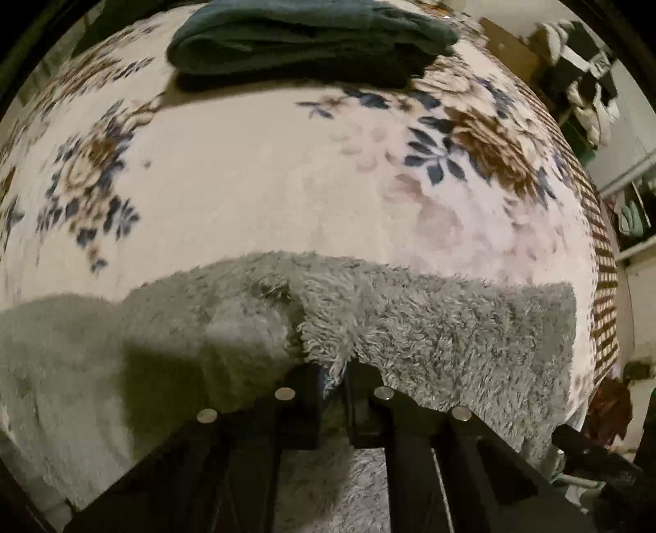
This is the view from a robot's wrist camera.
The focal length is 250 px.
further back: the surface at [269, 407] or the surface at [353, 265]: surface at [353, 265]
floral blanket in view: Yes.
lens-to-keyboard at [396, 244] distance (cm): Not in frame.
lens-to-surface at [269, 352] distance (cm): 12.2
